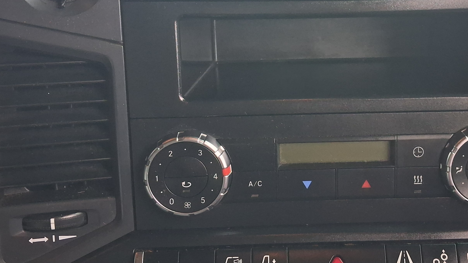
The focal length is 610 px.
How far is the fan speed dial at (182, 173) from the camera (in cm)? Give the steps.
Opposite edges: (144, 173), (231, 173)
True size ≈ 5.1 cm
Size in pixels = 231 - 144 = 87 px
Depth = focal length · true size / size in pixels = 610 · 5.1 / 87 = 35.8 cm
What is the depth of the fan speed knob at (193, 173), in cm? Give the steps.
Opposite edges: (144, 173), (231, 173)
True size ≈ 5.1 cm
Size in pixels = 231 - 144 = 87 px
Depth = focal length · true size / size in pixels = 610 · 5.1 / 87 = 35.8 cm
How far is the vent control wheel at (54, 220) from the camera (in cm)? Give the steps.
Opposite edges: (22, 224), (87, 219)
True size ≈ 3.9 cm
Size in pixels = √((87 - 22)² + (224 - 219)²) = 65 px
Depth = focal length · true size / size in pixels = 610 · 3.9 / 65 = 36.6 cm
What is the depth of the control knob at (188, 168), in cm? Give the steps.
Opposite edges: (144, 173), (231, 173)
True size ≈ 5.1 cm
Size in pixels = 231 - 144 = 87 px
Depth = focal length · true size / size in pixels = 610 · 5.1 / 87 = 35.8 cm
